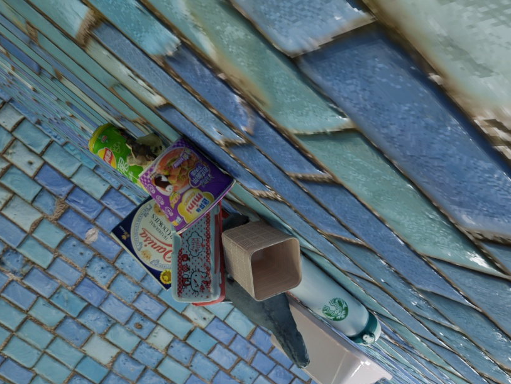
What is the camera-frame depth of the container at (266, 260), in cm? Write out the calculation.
Edge pixels: (224, 259), (300, 259)
True size across the line of sight: about 12.3 cm
Apparent size = 300 - 224 = 76 px
Focal length: about 580 px
Distance from the camera = focal length * true size / apparent size = 580 * 12.3 / 76 = 93.9 cm
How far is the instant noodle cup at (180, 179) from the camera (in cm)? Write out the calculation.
Edge pixels: (174, 229), (233, 177)
True size across the line of sight: about 10.8 cm
Apparent size = sqrt((233 - 174)^2 + (229 - 177)^2) = 79 px
Distance from the camera = focal length * true size / apparent size = 580 * 10.8 / 79 = 79.3 cm
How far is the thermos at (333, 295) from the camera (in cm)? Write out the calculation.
Edge pixels: (301, 275), (378, 338)
True size across the line of sight: about 17.4 cm
Apparent size = sqrt((378 - 301)^2 + (338 - 275)^2) = 99 px
Distance from the camera = focal length * true size / apparent size = 580 * 17.4 / 99 = 101.9 cm
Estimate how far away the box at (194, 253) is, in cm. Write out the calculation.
Edge pixels: (217, 204), (220, 302)
True size across the line of sight: about 16.6 cm
Apparent size = sqrt((220 - 217)^2 + (302 - 204)^2) = 98 px
Distance from the camera = focal length * true size / apparent size = 580 * 16.6 / 98 = 98.2 cm
